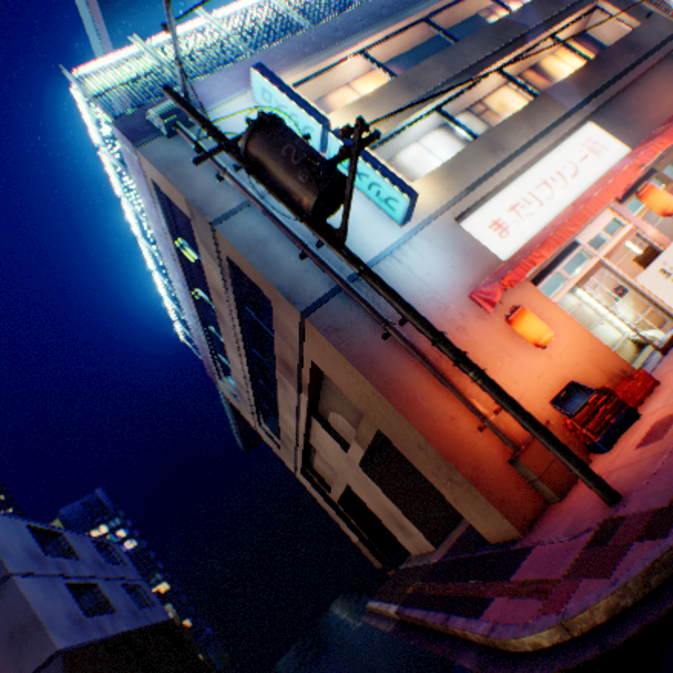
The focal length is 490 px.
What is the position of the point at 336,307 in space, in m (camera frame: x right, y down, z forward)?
(0.01, -0.61, 10.17)

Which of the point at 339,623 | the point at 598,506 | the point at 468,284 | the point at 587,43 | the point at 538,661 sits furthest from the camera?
the point at 339,623

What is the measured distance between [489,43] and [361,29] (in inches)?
154

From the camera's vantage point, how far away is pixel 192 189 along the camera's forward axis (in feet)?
36.9

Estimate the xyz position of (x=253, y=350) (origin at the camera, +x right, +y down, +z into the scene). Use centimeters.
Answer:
(-278, 46, 1657)

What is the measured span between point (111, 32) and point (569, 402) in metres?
26.0

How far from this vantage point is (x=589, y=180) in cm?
1284

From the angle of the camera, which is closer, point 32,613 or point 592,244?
point 592,244

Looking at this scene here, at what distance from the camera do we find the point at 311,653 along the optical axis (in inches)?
754

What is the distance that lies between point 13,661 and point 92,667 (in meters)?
2.46

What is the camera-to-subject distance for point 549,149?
524 inches

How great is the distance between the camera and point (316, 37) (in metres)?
14.2

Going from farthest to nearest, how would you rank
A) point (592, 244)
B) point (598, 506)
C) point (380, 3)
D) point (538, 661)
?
point (380, 3) → point (592, 244) → point (598, 506) → point (538, 661)

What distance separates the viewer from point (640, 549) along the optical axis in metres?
4.91

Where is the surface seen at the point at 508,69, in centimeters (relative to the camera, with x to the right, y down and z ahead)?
(535, -831, 1520)

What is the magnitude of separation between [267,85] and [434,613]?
474 inches

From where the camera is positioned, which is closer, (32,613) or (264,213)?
(264,213)

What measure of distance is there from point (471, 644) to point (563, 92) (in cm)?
1418

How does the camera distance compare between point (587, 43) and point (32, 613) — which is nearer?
point (32, 613)

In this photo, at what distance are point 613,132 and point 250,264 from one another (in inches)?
439

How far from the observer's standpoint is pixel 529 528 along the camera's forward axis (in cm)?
849

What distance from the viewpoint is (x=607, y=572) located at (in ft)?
16.6

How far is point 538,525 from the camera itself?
8.20 metres
